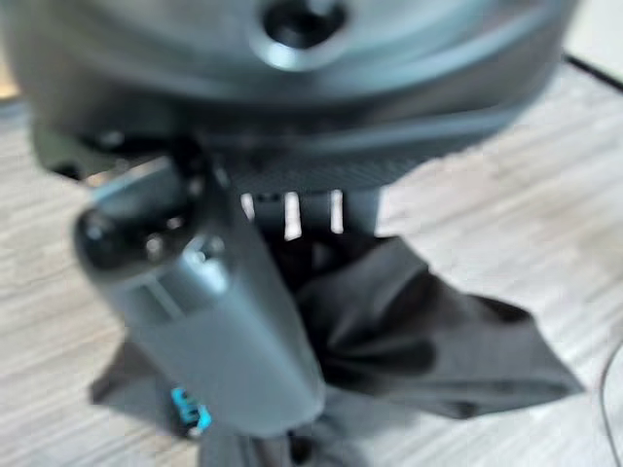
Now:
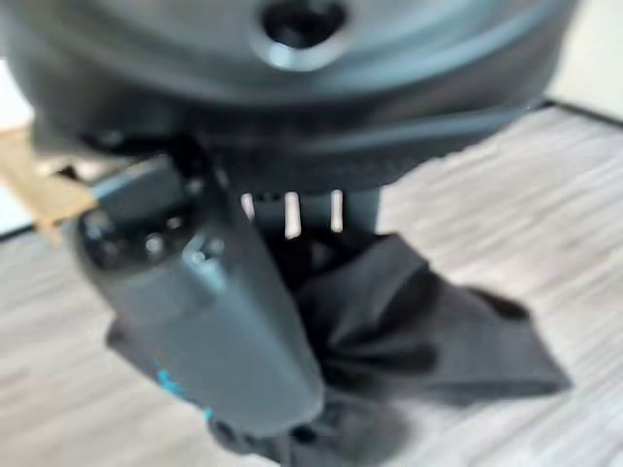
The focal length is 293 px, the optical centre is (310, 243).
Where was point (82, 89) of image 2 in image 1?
on the gripper
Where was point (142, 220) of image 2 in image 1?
on the gripper
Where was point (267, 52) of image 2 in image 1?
moved
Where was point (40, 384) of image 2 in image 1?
out of view
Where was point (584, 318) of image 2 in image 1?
[494, 238]
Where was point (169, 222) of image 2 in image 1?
on the gripper
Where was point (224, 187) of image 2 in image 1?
on the gripper
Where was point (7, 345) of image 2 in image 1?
out of view
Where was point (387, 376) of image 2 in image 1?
moved
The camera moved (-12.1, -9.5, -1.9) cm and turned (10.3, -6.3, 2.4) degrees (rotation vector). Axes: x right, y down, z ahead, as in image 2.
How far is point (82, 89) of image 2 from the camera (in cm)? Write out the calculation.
In image 1: it moves with the camera, so can't triangulate
Estimated depth ≈ 4.6 cm
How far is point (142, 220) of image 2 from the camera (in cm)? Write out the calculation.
In image 1: it moves with the camera, so can't triangulate
Estimated depth ≈ 5.4 cm
